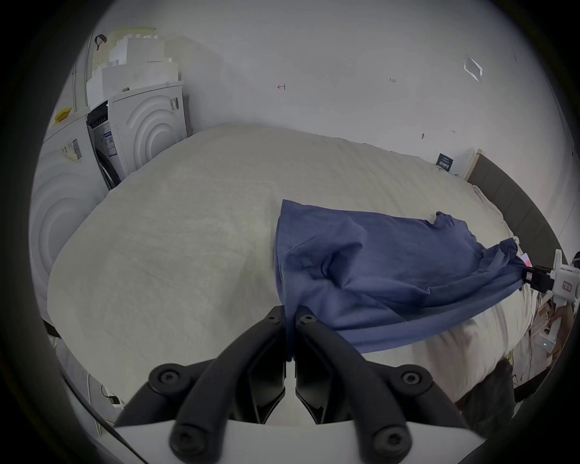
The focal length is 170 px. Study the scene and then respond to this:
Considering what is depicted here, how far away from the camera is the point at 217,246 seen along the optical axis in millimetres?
269

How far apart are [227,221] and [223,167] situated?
0.236 m

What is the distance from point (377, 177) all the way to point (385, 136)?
25.83 inches

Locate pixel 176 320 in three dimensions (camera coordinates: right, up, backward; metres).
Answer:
(-0.152, -0.118, -0.177)

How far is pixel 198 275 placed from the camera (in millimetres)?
228

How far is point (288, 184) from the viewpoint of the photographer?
1.358ft

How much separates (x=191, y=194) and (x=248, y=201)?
5.75 inches

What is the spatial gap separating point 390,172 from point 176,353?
78.9 centimetres

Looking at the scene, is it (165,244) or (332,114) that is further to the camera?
(332,114)

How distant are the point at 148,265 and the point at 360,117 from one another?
3.883 ft

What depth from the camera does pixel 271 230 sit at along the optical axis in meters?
0.304

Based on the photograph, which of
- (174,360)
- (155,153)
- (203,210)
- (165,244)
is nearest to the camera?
(174,360)

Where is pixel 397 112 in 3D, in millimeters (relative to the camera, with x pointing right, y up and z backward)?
(676, 755, -765)

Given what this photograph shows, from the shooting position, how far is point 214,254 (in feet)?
0.843

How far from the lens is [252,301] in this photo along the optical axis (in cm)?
21.5

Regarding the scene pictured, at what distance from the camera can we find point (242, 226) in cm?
30.5

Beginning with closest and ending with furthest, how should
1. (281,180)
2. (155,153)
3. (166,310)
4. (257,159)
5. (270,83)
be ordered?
(166,310) → (281,180) → (257,159) → (155,153) → (270,83)

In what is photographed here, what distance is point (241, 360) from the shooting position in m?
0.055

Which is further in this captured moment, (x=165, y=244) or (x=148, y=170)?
(x=148, y=170)

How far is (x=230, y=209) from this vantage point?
33.2 cm

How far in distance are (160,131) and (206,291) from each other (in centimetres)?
90.9

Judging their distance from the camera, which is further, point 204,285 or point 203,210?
point 203,210

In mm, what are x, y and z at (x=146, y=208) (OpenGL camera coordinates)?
(-340, 58, -311)
